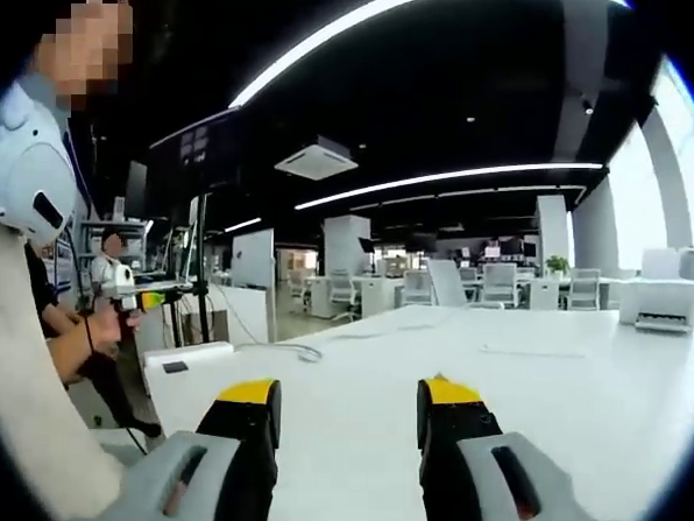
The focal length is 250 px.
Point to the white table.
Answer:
[582, 395]

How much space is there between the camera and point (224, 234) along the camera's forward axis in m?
4.863

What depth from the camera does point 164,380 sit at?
30.9cm

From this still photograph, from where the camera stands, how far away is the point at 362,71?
1.853 metres

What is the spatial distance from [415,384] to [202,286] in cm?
97.6

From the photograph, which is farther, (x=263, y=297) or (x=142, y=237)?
(x=142, y=237)

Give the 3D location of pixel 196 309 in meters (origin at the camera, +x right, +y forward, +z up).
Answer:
(-1.161, 1.609, -0.365)

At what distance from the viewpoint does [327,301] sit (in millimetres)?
4357

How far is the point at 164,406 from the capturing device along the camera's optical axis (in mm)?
232

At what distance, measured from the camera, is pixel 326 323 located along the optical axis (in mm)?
3987

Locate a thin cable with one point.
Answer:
[284,345]

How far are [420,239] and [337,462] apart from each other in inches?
172.50

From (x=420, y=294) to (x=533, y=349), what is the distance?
3.200 m

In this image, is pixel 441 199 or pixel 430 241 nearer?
pixel 430 241

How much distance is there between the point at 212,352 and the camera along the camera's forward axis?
476 mm

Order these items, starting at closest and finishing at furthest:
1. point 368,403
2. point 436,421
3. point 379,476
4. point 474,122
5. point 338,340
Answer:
point 436,421
point 379,476
point 368,403
point 338,340
point 474,122

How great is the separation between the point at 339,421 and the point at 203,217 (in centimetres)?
104.8

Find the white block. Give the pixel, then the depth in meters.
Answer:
(186, 358), 0.422 meters

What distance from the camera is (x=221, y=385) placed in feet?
1.109

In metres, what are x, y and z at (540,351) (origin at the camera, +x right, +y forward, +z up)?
(0.456, 0.413, -0.207)
